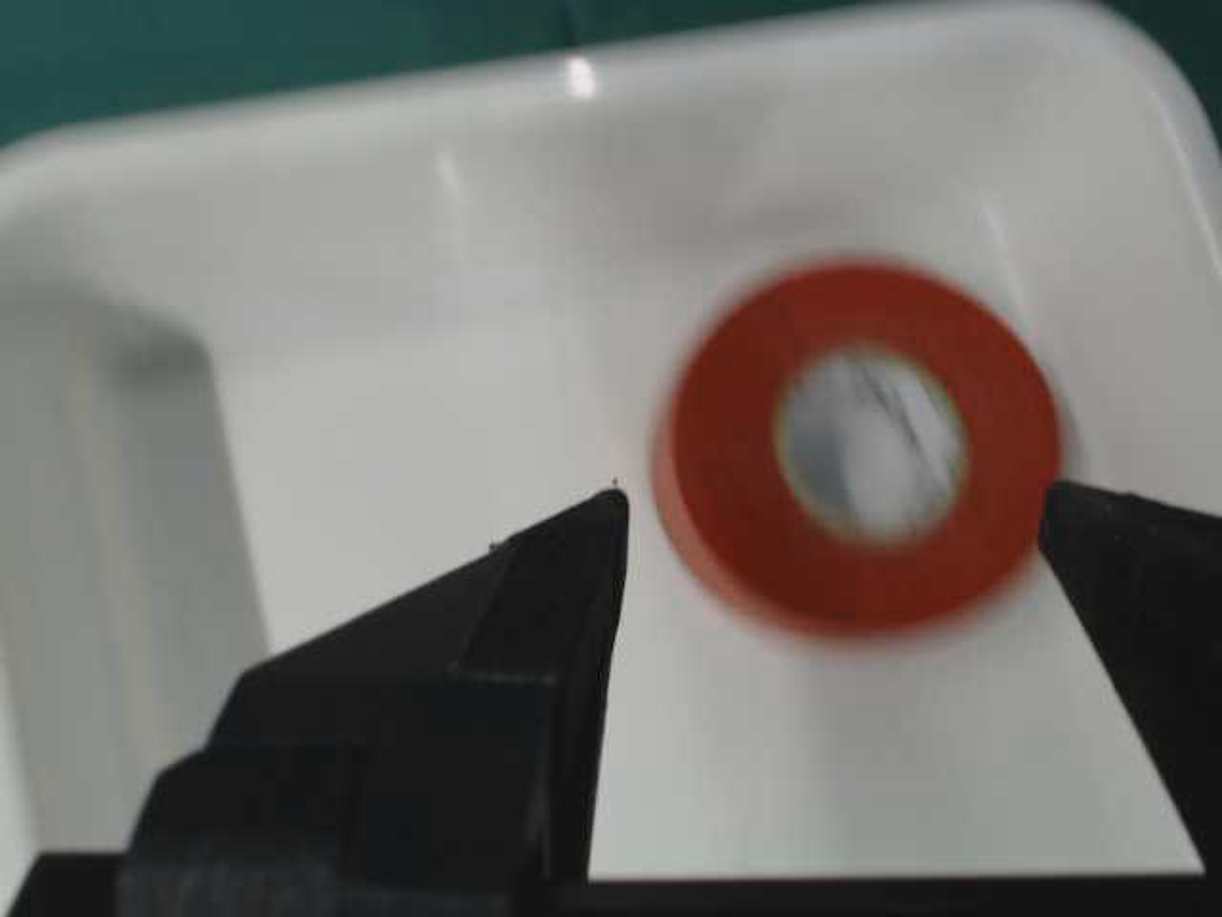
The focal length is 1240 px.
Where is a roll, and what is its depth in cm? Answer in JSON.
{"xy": [858, 469], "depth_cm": 22.8}
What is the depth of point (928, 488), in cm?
22.7
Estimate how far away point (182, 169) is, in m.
0.198
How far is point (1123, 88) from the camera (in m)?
0.223
